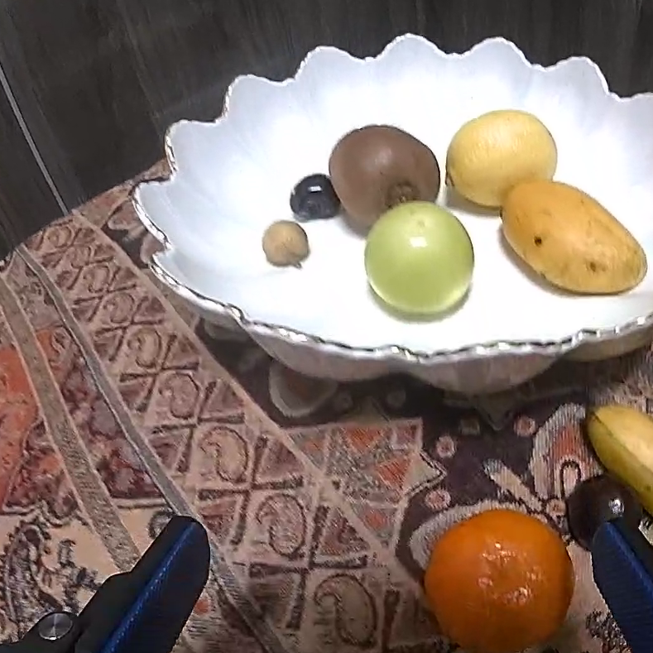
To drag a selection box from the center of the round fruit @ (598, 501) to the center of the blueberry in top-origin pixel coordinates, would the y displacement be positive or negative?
negative
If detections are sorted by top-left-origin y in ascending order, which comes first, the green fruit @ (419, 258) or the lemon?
the lemon
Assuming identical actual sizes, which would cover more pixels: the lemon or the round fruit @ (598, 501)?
the round fruit
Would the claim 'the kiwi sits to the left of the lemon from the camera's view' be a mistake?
no
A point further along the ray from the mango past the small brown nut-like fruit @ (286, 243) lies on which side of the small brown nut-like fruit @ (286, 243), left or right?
left
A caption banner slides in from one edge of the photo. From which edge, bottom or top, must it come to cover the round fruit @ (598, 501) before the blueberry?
bottom
